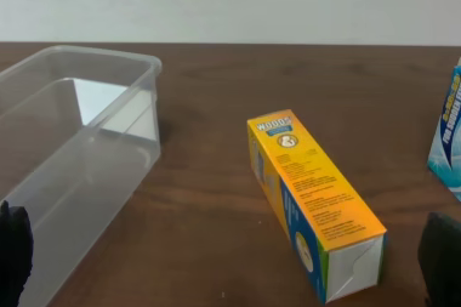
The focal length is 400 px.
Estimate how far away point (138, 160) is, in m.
0.35
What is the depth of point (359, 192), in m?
0.34
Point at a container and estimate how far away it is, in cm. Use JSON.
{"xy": [62, 168], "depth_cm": 24.5}
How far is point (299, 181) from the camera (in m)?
0.27
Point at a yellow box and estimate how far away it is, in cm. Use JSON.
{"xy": [334, 228], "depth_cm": 23.4}
